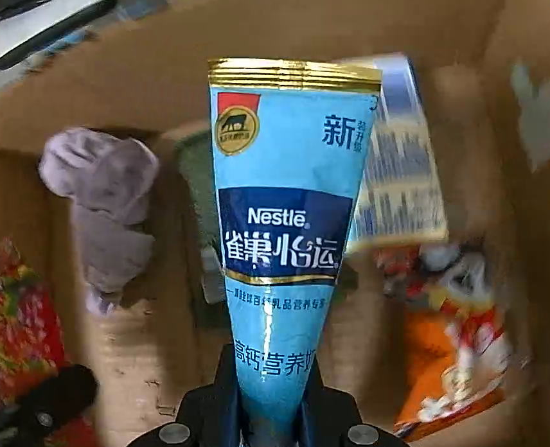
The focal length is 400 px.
Q: Where in the image do you see the blue Nestle sachet, and how far from the camera (in cm)?
A: (286, 231), 7.4 centimeters
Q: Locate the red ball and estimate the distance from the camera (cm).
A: I don't see a red ball.
